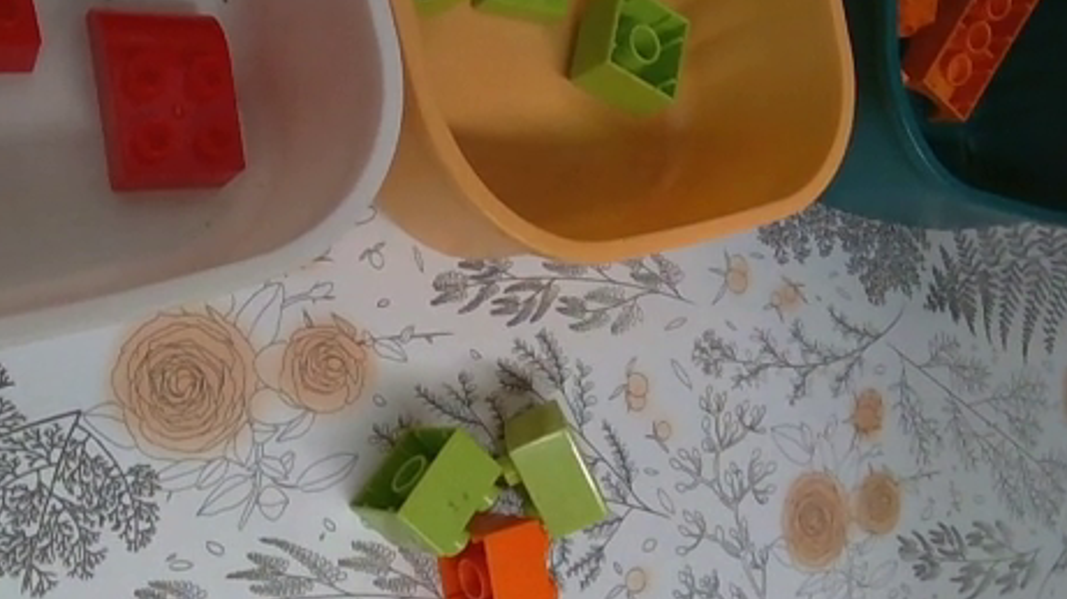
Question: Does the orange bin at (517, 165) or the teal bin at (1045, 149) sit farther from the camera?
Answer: The teal bin, it's more distant.

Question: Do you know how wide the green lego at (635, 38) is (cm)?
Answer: I'd put it at 3.7cm.

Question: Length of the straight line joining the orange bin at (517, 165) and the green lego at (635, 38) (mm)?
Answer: Just about 61mm.

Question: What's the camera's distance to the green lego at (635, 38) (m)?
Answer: It's roughly 0.304m from the lens.

